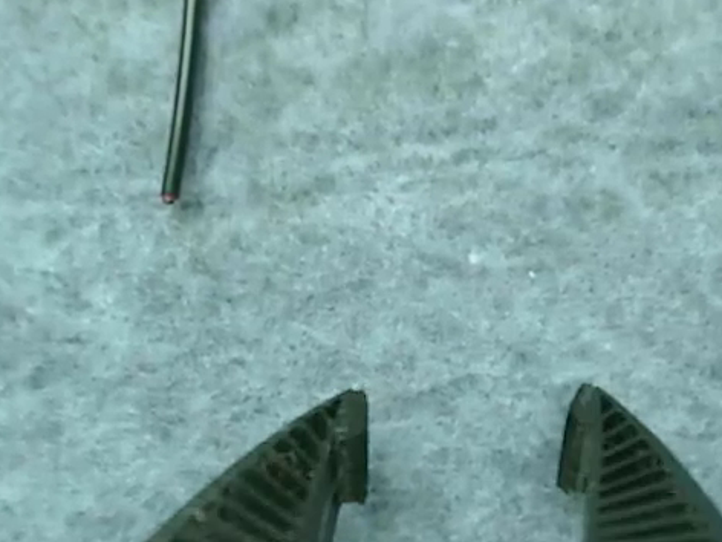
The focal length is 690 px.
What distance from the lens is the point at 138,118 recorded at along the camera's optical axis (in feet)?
0.461

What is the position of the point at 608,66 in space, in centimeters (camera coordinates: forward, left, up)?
(12.8, -4.7, 3.9)

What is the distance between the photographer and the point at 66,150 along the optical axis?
14.2 cm

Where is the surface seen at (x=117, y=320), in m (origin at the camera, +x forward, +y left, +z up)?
(0.137, 0.046, -0.010)

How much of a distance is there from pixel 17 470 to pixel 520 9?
0.130 meters

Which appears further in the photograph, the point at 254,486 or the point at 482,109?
the point at 482,109

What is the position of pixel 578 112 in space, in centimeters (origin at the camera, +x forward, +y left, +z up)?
(12.8, -4.1, 3.0)

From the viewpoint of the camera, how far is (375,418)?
128 mm

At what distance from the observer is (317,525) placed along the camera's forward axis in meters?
0.092

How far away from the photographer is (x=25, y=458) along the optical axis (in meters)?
0.137

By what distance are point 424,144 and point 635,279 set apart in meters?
0.047

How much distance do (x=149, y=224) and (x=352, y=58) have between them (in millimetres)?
51

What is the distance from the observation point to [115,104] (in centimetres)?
14.1

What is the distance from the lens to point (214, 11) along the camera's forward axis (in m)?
0.140

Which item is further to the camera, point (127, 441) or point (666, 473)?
point (127, 441)

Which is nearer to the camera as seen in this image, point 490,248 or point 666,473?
point 666,473

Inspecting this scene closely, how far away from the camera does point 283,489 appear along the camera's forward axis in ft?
0.314

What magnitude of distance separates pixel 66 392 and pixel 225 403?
0.031 meters

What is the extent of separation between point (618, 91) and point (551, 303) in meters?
0.042

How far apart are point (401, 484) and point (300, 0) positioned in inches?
3.73

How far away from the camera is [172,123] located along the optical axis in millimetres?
136
